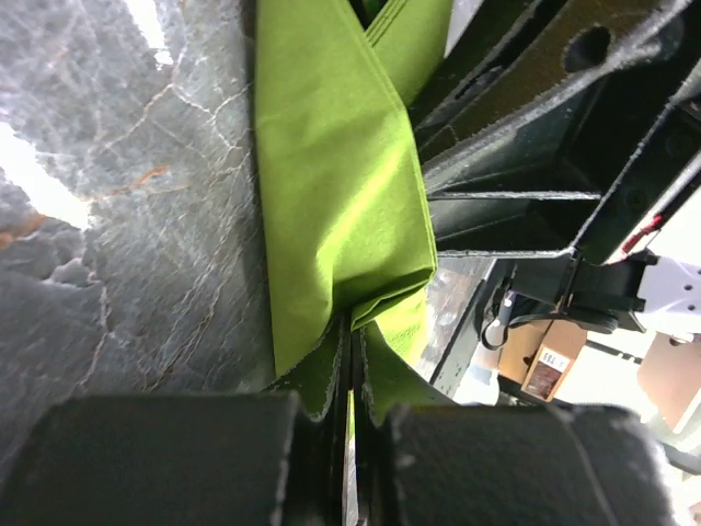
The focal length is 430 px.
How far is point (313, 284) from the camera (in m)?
0.109
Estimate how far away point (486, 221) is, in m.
0.132
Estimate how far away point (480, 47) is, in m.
0.101
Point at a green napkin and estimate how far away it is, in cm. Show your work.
Location: (348, 236)
Opposite edges: (260, 187), (422, 182)
Size in pixels = √((422 - 260)² + (187 - 182)²) = 162 px
True size ≈ 3.8 cm
Depth = focal length · true size / size in pixels = 430 · 3.8 / 162 = 10.1 cm
